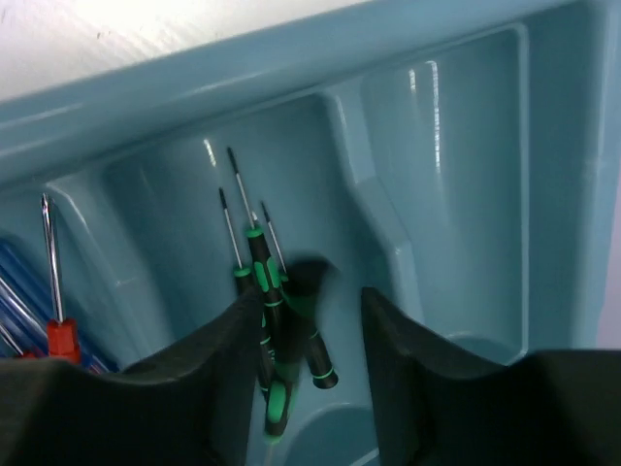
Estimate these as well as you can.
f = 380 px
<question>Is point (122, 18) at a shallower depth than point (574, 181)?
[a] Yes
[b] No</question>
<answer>a</answer>
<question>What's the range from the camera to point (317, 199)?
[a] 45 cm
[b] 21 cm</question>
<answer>b</answer>
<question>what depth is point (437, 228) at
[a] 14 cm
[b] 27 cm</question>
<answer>b</answer>
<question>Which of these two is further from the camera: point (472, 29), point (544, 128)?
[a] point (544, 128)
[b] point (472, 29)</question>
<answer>a</answer>
